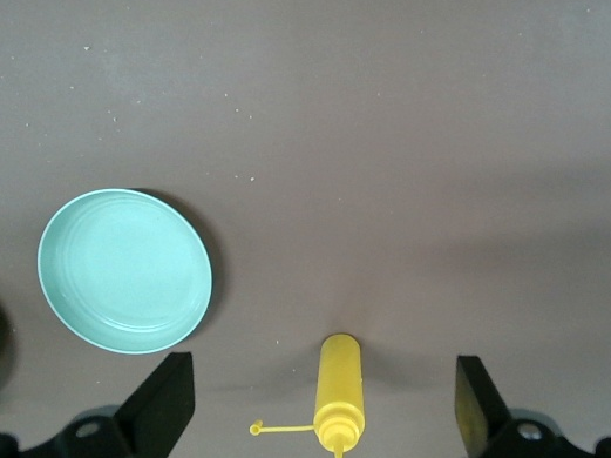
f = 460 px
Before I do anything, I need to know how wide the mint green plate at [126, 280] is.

The real-world width of the mint green plate at [126, 280] is close to 197 millimeters.

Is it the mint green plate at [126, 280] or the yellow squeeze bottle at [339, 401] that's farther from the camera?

Seen from the camera, of the mint green plate at [126, 280] and the yellow squeeze bottle at [339, 401] the further one is the mint green plate.

